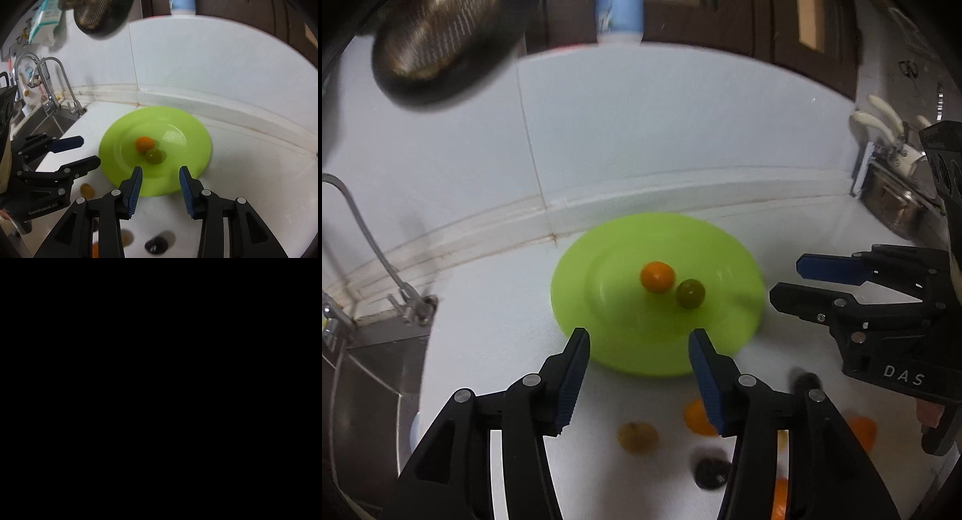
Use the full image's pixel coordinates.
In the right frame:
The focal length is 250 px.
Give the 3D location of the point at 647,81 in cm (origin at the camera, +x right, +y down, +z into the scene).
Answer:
(1.0, -22.5, 22.8)

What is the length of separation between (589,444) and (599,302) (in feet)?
0.437

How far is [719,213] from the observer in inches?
14.11

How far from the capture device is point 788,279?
10.07 inches

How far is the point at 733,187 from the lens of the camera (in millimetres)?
352

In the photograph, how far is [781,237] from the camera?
31.5 cm

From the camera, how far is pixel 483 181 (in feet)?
0.829

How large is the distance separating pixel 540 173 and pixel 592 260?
0.132m

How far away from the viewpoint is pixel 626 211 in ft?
1.100

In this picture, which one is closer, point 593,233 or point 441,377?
point 441,377

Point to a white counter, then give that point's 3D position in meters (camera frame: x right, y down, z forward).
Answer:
(482, 340), at (-0.163, 0.072, 0.212)

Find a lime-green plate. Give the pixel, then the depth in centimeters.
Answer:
[730,256], 26.3 centimeters

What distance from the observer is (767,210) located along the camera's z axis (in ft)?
1.205

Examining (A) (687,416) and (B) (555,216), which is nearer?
(A) (687,416)

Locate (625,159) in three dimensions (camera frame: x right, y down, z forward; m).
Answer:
(-0.018, -0.145, 0.296)

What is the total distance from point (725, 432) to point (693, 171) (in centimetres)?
33.7

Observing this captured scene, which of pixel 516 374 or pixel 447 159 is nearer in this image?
pixel 516 374

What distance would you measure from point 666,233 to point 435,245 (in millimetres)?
336

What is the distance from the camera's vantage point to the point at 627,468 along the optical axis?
135 millimetres
